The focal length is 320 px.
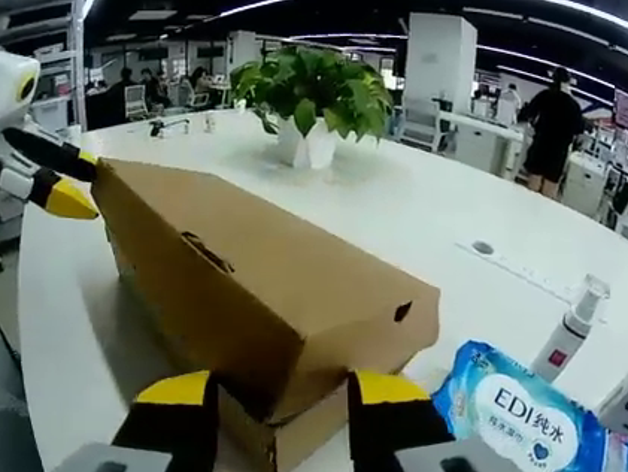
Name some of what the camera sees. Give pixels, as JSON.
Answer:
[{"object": "spray bottle", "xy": [567, 329]}, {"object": "blue wipes pack", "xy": [549, 429]}]

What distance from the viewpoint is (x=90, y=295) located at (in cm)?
28.5

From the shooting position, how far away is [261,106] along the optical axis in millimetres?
671

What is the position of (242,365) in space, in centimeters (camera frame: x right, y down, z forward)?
(-2.4, 4.5, 10.0)

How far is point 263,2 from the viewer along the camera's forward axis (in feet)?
14.795

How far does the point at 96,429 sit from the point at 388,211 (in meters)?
0.526

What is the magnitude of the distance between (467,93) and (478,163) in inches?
118.67

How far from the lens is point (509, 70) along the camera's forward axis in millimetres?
4908

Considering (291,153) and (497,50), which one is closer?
(291,153)

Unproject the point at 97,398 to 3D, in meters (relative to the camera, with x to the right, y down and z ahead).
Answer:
(-0.169, 0.132, 0.183)

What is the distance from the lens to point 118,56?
480.9cm

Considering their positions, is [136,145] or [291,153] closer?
[291,153]

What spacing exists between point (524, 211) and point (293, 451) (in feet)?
2.474

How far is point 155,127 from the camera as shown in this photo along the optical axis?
42.88 inches

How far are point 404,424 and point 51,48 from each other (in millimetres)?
3672

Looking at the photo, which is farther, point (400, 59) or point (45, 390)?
point (400, 59)

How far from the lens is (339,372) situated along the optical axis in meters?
0.107

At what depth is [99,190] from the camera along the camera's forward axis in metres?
0.230
